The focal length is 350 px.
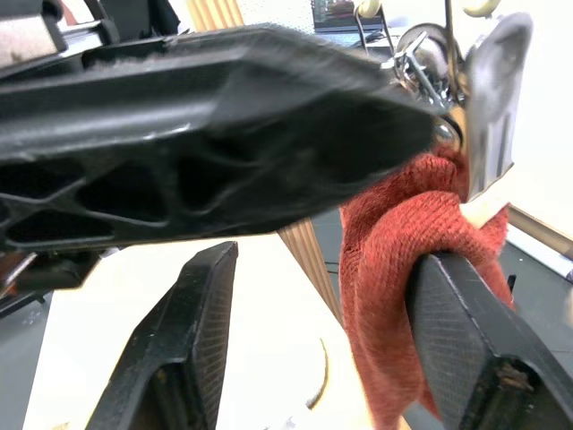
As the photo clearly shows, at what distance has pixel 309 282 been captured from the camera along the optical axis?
1.166ft

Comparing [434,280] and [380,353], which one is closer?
[434,280]

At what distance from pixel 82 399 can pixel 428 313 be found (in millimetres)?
369

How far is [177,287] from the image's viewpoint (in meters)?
0.07

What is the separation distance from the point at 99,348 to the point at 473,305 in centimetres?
40.5

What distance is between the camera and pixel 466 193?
87 mm

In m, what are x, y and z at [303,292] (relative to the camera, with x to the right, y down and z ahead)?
(0.017, 0.079, 0.348)

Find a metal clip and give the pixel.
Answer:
(483, 107)

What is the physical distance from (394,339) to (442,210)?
0.127 ft

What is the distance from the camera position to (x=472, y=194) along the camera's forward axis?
0.286 feet

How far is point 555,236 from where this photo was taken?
0.95 meters

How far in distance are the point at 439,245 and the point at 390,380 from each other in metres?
0.05

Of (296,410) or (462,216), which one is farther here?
(296,410)

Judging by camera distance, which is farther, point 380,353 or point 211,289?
point 380,353

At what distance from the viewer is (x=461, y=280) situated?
0.07 metres

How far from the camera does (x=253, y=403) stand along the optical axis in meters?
0.27

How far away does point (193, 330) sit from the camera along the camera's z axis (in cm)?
6.1

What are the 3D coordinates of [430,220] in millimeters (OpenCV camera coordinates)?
(32, 2, 78)
